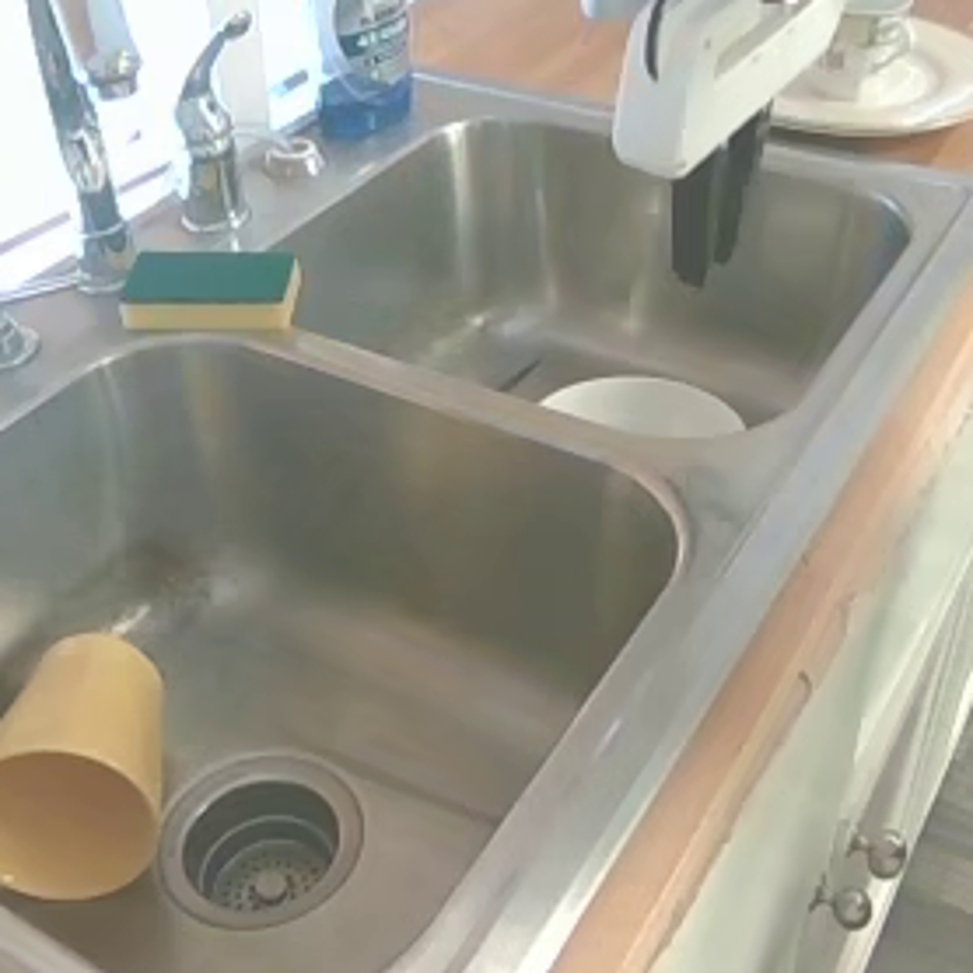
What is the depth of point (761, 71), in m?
0.682
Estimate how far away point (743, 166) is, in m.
0.747
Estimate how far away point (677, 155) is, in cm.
62.8
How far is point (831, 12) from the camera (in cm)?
74.3
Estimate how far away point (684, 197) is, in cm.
70.8
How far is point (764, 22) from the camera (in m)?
0.671
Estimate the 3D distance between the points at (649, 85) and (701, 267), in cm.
14.2
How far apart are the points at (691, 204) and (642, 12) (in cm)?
12.5
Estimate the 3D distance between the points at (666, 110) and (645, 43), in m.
0.032
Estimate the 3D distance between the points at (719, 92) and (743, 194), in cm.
12.2
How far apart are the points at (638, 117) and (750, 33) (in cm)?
8.0
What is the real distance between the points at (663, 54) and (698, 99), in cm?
2.9
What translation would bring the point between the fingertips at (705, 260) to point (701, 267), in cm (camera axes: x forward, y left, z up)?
-3.2, 0.7, -0.6
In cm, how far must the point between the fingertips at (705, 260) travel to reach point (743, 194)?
4.2
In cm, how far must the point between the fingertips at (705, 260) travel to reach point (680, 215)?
5.5
